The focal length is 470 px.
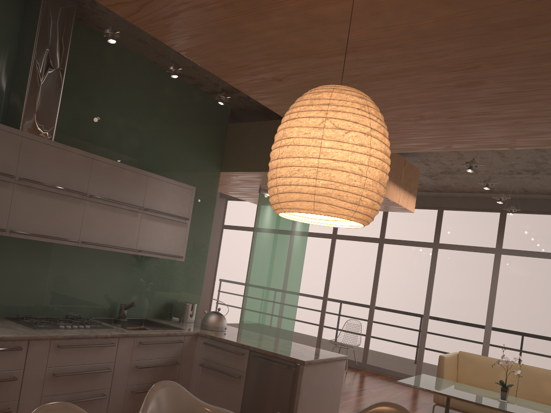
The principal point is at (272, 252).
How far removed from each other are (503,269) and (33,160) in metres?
7.01

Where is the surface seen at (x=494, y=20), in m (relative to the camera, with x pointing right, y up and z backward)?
(0.97, 1.01, -2.08)

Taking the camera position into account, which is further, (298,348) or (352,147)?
(298,348)

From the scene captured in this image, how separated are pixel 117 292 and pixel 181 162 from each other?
152cm

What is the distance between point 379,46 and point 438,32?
0.31m

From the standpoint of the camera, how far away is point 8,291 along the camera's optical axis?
3.74 m

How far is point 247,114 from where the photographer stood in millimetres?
5746

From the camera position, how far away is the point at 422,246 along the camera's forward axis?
851 centimetres

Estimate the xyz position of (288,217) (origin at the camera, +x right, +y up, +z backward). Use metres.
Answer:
(0.06, 0.13, -1.75)

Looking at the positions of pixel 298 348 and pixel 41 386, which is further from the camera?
pixel 298 348

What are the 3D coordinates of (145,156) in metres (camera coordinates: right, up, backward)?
(-1.24, 0.95, -4.66)

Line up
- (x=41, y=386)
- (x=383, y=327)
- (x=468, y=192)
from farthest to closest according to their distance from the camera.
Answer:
(x=383, y=327)
(x=468, y=192)
(x=41, y=386)

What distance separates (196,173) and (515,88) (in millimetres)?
3363

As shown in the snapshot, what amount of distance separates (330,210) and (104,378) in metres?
2.90

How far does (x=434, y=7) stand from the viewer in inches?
80.7

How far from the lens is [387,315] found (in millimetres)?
8740

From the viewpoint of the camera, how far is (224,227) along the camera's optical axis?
11.3 meters

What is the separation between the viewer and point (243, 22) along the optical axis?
2417mm

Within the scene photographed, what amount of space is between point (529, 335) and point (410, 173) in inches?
135

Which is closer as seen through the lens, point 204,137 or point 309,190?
point 309,190

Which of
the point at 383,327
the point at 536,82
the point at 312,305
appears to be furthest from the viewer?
the point at 312,305

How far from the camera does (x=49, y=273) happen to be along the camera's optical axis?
13.1 ft

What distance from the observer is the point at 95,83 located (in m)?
4.15
